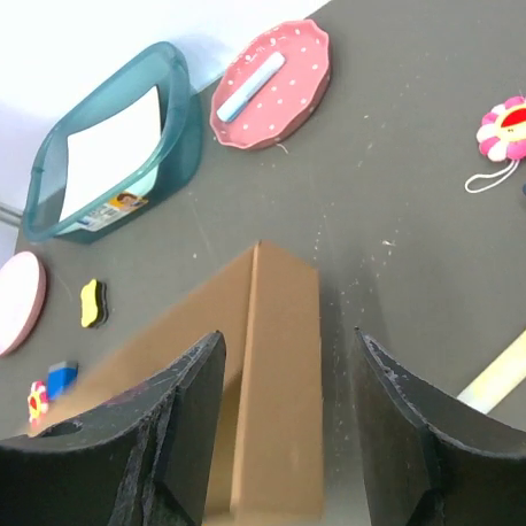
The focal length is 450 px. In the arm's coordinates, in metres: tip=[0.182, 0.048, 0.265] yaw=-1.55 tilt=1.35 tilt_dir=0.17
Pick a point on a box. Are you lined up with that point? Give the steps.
Box: at (267, 477)
Going straight down, the gripper lands at: (478, 423)
Offset right in the image ≈ -0.089 m
Offset up in the image ≈ -0.039 m
Image right, in the arm's axes = (cos(yaw), sin(yaw)) = (cos(-1.55), sin(-1.55)) = (0.021, -1.000)
Image up, in the arm's axes = (-sin(yaw), cos(yaw)) = (1.000, 0.021)
Move = offset right × image right + offset up × image up = -0.089 × (0.021, -1.000) + (-0.039) × (1.000, 0.021) = (-0.041, 0.088) m
New position = tip + move = (0.182, 0.048) + (-0.041, 0.088) = (0.141, 0.136) m
Distance to move = √((-0.041)² + 0.088²) = 0.097 m
Lined up (within 0.02 m)? 0.097 ≥ 0.02, so no
